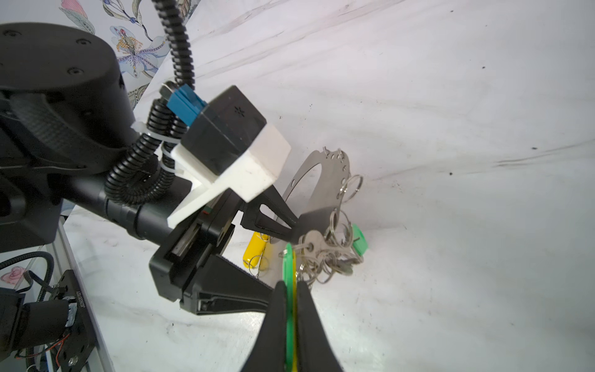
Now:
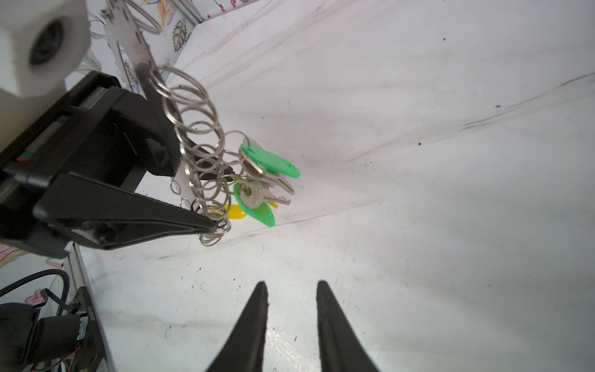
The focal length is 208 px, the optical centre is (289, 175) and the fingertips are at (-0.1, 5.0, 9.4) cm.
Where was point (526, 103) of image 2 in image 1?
[563, 149]
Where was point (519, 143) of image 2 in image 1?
[552, 189]
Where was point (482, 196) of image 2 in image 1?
[510, 236]
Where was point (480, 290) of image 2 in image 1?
[502, 326]
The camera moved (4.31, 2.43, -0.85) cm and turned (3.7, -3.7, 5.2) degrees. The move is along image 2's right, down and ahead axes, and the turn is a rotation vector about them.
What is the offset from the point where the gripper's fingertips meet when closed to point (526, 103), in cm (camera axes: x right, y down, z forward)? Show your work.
Same point in image 1: (563, 149)
Lens distortion: small
With the camera's turn undone = (563, 149) rotated by (-3.7, 3.7, -5.2) degrees = (597, 133)
Parallax in x = 597 - 526 = 71 px
Pixels from centre = 597 - 289 = 308 px
Depth = (focal length * move right - pixels from centre * move ahead) / parallax = (208 * 4.31 - 308 * (-0.85)) / 71 = (896.48 - (-261.8)) / 71 = 1158.28 / 71 = 16.3 cm
Right of the camera ~ 18.6 cm
Down from the camera ~ -5.3 cm
From the fingertips = (right, down, depth) - fingertips = (18.6, -5.3, 16.3) - (-0.1, 5.0, 9.4) = (18.7, -10.3, 6.9) cm
Would closing now pinch that exact spot? no
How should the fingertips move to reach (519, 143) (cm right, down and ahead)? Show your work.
Same point in image 1: (552, 189)
Lens distortion: small
With the camera's turn undone = (552, 189) rotated by (-3.7, 3.7, -5.2) degrees = (592, 178)
Parallax in x = 592 - 519 = 73 px
Pixels from centre = 592 - 289 = 303 px
Depth = (focal length * move right - pixels from centre * move ahead) / parallax = (208 * 4.31 - 303 * (-0.85)) / 73 = (896.48 - (-257.55)) / 73 = 1154.03 / 73 = 15.8 cm
Right of the camera = (x - centre x) * depth / focal length = (519 - 289) * 15.8 / 208 = 17.5 cm
Down from the camera = (y - centre y) * depth / focal length = (143 - 175) * 15.8 / 208 = -2.4 cm
From the fingertips = (right, down, depth) - fingertips = (17.5, -2.4, 15.8) - (-0.1, 5.0, 9.4) = (17.6, -7.4, 6.4) cm
Would closing now pinch that exact spot? no
